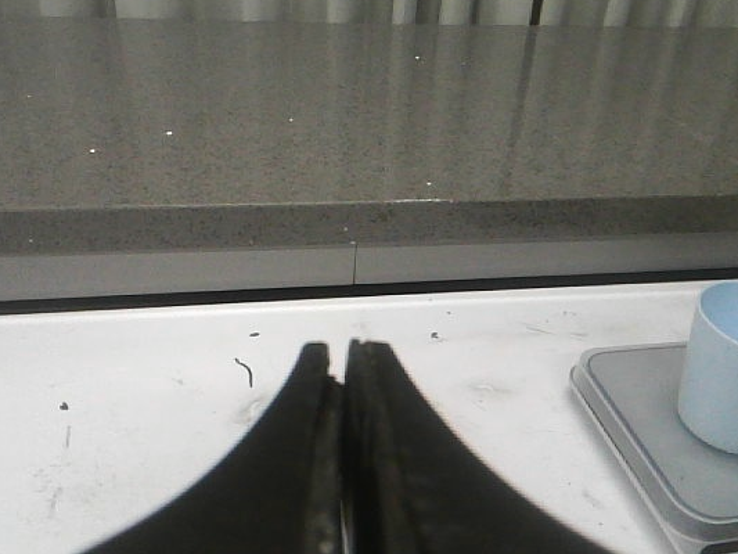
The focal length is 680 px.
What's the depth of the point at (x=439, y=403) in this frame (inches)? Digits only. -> 19.5
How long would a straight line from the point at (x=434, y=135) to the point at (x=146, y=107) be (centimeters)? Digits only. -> 30.5
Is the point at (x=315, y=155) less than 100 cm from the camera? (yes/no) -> yes
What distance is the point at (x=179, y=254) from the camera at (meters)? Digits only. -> 0.554
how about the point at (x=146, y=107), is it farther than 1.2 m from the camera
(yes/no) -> no
